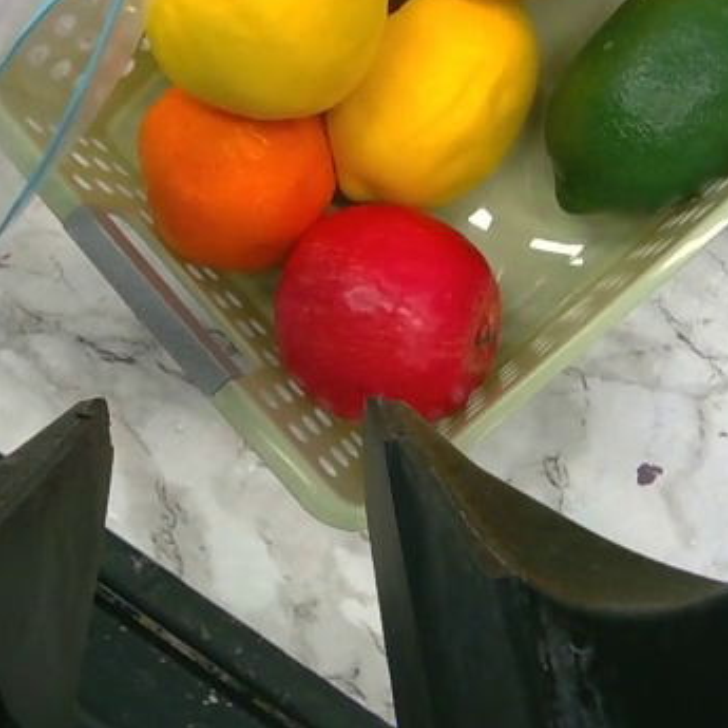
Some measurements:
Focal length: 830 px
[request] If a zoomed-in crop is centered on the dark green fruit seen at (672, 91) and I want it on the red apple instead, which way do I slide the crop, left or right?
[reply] Left
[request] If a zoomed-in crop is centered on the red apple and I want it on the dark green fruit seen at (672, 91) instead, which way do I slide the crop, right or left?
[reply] Right
